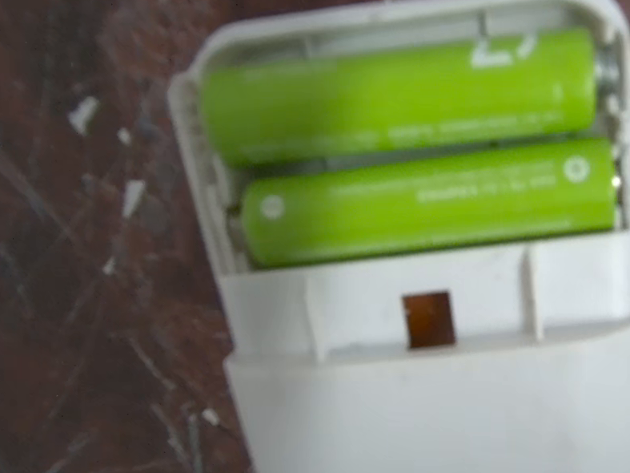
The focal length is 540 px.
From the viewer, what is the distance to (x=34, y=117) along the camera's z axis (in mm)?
90

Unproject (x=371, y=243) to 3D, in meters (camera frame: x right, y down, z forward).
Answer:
(0.006, 0.001, 0.062)

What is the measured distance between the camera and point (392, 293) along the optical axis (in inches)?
2.43

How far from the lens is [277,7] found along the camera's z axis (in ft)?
0.247

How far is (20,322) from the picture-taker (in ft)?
0.327

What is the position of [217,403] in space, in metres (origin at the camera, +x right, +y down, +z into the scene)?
(-0.015, 0.025, 0.093)

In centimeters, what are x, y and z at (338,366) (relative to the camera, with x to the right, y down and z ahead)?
(0.3, 1.4, 6.4)

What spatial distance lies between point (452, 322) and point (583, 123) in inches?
1.00

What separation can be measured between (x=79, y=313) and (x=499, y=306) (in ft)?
0.218

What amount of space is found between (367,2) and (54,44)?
42 mm

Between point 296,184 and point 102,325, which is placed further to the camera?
point 102,325

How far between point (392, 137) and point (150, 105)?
1.48 inches

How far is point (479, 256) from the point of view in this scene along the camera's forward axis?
5.8 cm

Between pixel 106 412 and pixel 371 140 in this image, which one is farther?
pixel 106 412

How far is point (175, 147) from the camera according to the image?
8.5 cm

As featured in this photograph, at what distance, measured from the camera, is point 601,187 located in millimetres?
53

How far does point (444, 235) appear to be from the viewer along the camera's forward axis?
59mm

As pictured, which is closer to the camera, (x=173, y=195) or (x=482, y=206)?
(x=482, y=206)

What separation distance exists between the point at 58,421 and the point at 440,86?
0.083m

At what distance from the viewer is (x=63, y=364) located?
0.327 ft

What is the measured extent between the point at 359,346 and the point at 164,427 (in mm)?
47
